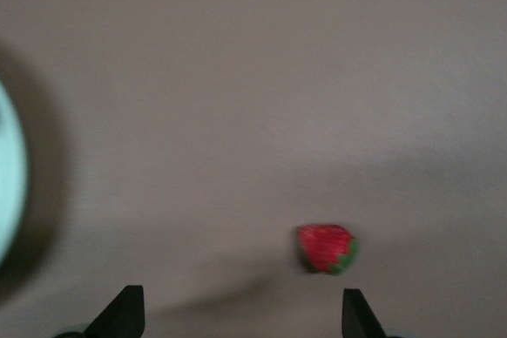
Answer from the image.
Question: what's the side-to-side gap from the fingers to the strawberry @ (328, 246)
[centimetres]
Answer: 5 right

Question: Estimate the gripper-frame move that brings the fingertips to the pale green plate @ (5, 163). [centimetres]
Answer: 14 left, 7 up, 4 forward

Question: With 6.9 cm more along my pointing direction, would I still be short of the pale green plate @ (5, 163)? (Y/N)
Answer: N

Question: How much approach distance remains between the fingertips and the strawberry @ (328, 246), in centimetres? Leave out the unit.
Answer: 4

